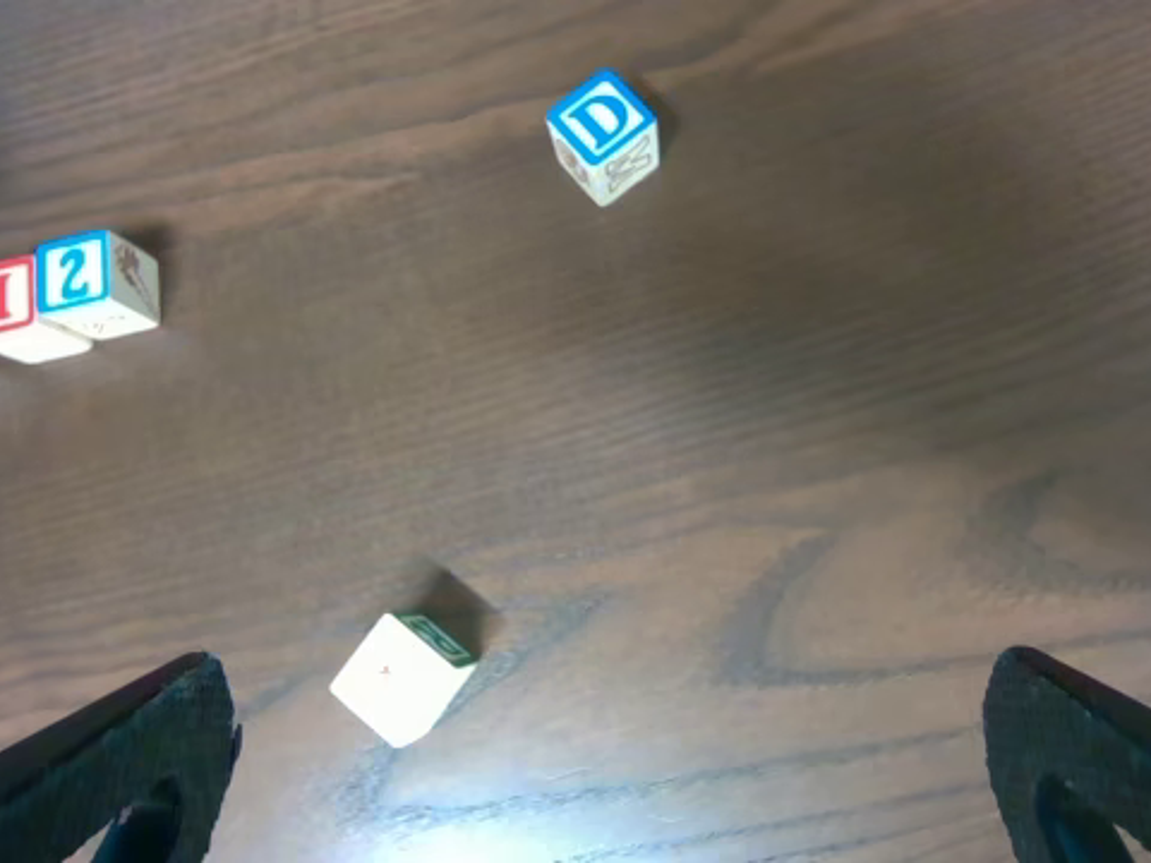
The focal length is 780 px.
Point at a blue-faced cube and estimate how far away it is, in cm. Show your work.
Position in the image: (101, 288)
Edge pixels: (98, 231), (98, 339)
Size in pixels = 339 - 231 = 108 px
True size ≈ 4.3 cm
Depth = focal length · true size / size in pixels = 780 · 4.3 / 108 = 31.1 cm
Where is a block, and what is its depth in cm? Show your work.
Position in the image: (600, 121)
Edge pixels: (572, 94), (639, 179)
Size in pixels = √((639 - 572)² + (179 - 94)²) = 108 px
True size ≈ 3.9 cm
Depth = focal length · true size / size in pixels = 780 · 3.9 / 108 = 28.2 cm
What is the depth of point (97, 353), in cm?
31.4
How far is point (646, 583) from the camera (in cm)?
27.0
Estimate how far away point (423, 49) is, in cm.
32.7
